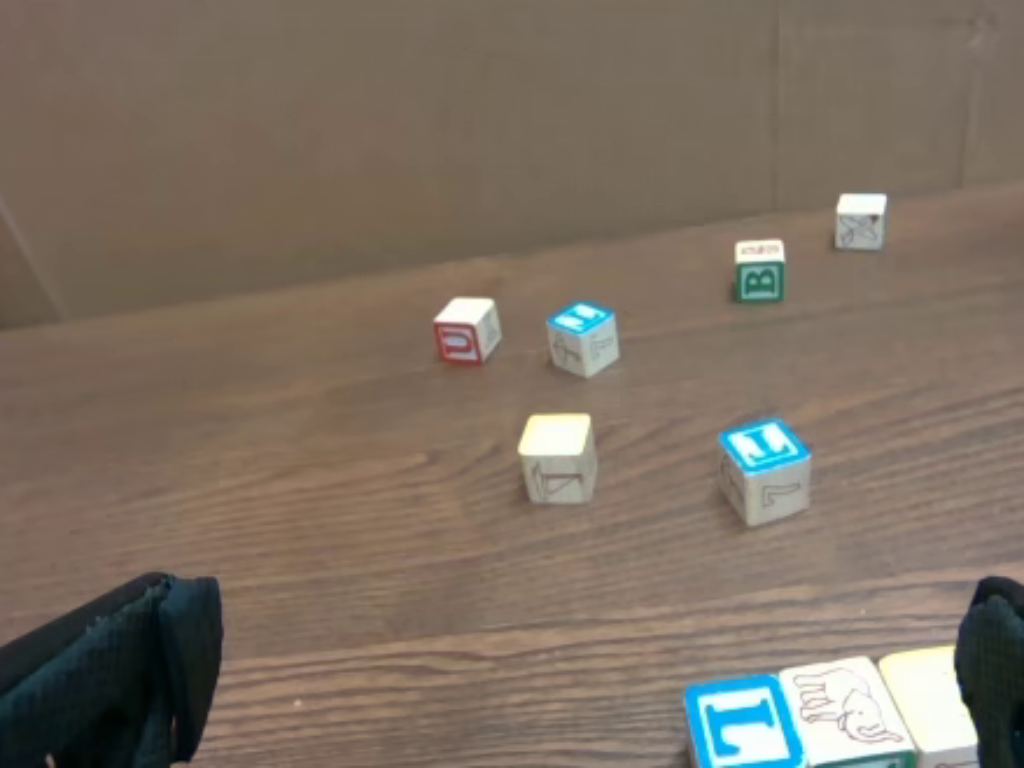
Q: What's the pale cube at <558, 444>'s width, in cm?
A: 3.4
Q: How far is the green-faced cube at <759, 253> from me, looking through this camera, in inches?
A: 18.6
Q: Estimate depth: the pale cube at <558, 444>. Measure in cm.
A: 34.0
